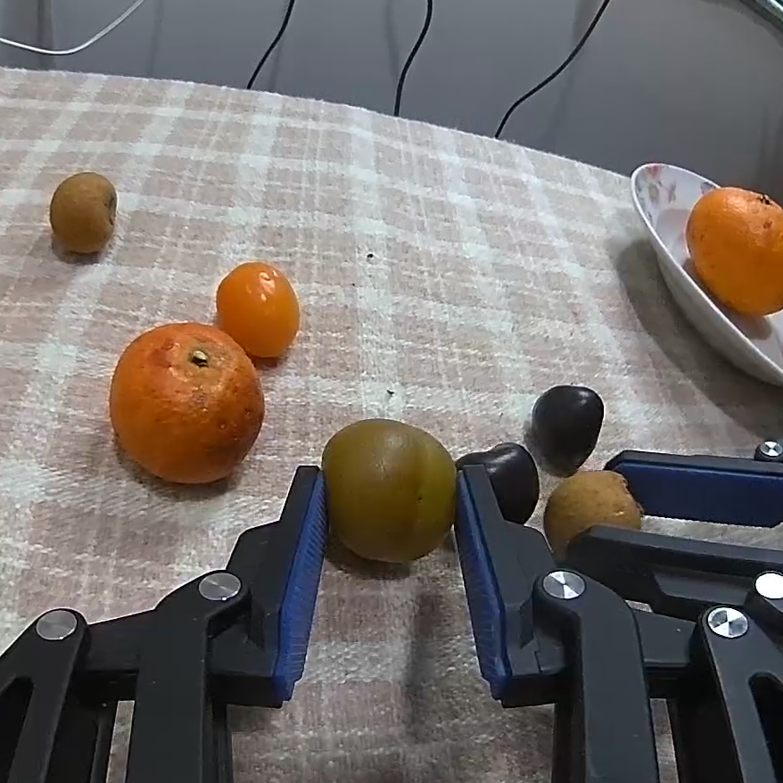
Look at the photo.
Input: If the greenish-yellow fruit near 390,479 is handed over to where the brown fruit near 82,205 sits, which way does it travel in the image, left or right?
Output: left
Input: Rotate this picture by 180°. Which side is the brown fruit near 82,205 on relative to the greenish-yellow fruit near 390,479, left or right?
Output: right
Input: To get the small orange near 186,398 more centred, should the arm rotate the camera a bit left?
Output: yes
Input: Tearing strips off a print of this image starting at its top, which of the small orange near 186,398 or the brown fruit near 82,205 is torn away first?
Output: the brown fruit
